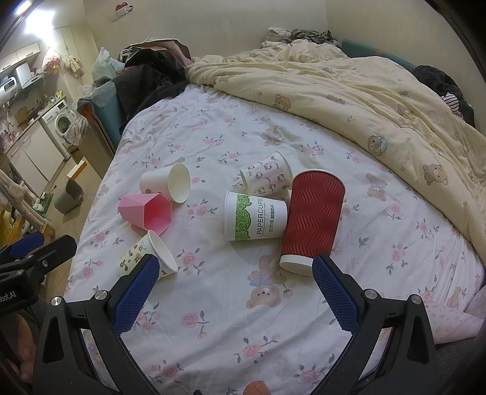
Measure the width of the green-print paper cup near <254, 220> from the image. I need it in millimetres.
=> 58 millimetres.
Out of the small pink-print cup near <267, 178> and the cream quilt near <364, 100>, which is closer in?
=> The small pink-print cup.
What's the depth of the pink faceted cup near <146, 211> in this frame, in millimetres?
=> 262 millimetres.
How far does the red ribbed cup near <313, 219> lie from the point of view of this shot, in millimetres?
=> 219 millimetres.
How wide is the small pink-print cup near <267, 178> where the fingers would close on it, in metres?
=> 0.054 metres.
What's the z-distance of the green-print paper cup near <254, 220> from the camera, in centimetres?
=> 23.6 centimetres.
